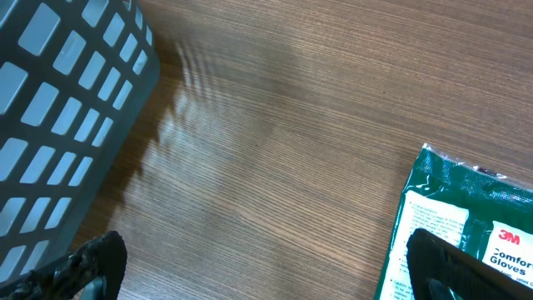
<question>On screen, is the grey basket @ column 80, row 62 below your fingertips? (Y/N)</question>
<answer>N</answer>
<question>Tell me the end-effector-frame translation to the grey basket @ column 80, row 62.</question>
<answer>12.6 centimetres left, then 4.6 centimetres up, then 11.8 centimetres forward</answer>
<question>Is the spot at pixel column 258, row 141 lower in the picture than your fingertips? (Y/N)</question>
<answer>N</answer>
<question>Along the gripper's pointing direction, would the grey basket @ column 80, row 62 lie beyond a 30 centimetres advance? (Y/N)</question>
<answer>N</answer>
